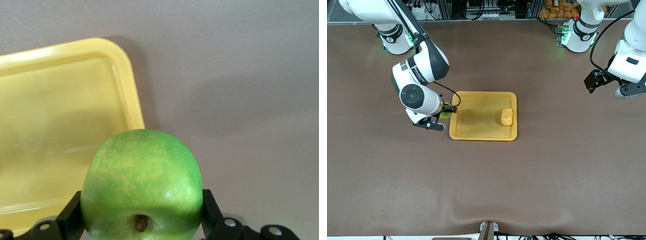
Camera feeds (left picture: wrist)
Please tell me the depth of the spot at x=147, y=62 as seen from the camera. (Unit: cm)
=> 26.5 cm.
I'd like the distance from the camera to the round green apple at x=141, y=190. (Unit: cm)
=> 11.7 cm.
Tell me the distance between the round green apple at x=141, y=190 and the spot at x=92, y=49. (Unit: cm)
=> 17.0 cm.
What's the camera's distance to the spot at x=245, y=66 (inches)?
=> 10.7 in.
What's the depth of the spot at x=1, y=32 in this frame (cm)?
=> 24.5 cm.
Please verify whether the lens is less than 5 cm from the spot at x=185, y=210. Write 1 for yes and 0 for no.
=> 0
